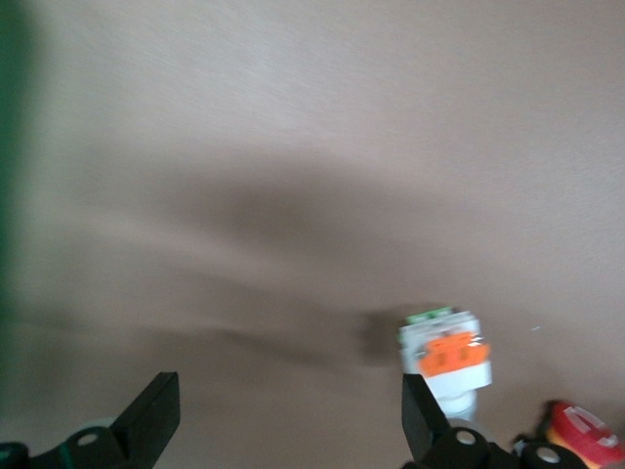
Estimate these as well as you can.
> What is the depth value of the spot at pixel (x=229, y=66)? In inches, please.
Approx. 6.7 in
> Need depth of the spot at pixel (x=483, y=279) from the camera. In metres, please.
Approx. 0.214 m
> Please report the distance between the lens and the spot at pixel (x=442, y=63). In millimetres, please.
Approx. 179 mm
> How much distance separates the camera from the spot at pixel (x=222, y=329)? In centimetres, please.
Approx. 20.6 cm
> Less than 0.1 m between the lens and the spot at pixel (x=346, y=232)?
Nope
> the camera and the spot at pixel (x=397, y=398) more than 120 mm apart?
Yep
